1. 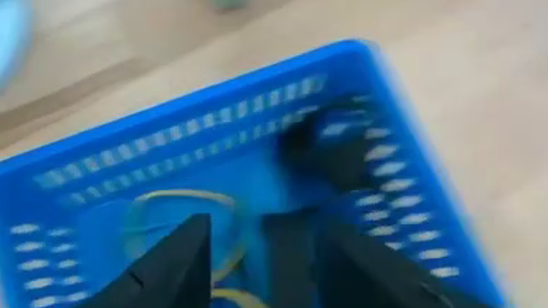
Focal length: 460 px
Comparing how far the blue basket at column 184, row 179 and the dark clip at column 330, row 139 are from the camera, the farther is the blue basket.
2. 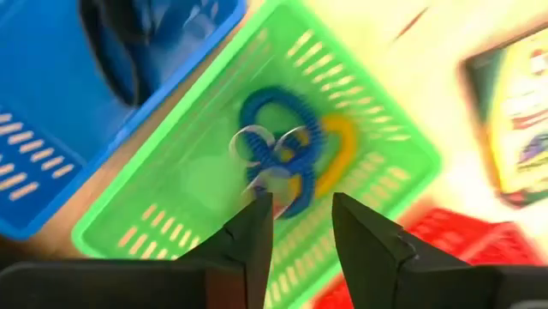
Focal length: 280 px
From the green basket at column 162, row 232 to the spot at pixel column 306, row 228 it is 9 centimeters.
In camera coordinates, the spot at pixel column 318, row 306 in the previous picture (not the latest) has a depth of 18 centimeters.
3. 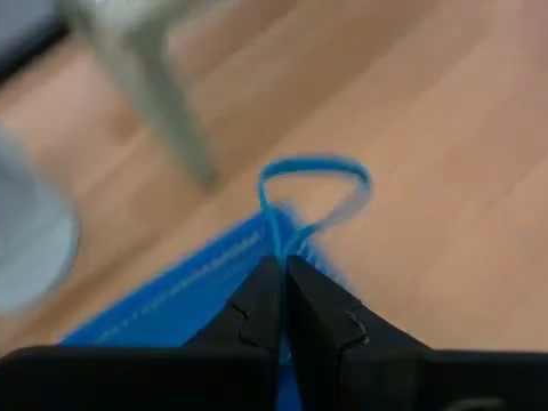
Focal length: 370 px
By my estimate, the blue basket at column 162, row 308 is 22 centimeters from the camera.
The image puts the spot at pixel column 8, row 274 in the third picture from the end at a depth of 14 centimeters.
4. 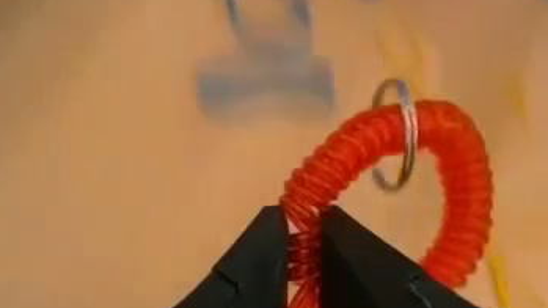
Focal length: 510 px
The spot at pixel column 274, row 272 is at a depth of 7 centimeters.
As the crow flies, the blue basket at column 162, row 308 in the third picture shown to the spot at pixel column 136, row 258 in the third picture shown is 6 centimeters.
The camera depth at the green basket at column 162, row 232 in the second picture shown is 17 centimeters.
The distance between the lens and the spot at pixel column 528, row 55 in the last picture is 34 centimeters.
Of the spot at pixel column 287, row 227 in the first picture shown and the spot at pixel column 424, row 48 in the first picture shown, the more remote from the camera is the spot at pixel column 424, row 48 in the first picture shown.
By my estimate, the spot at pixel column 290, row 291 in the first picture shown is 17 centimeters from the camera.
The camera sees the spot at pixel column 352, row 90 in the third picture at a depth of 31 centimeters.
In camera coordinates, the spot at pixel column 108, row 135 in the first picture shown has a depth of 16 centimeters.
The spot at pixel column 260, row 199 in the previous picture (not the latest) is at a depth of 28 centimeters.
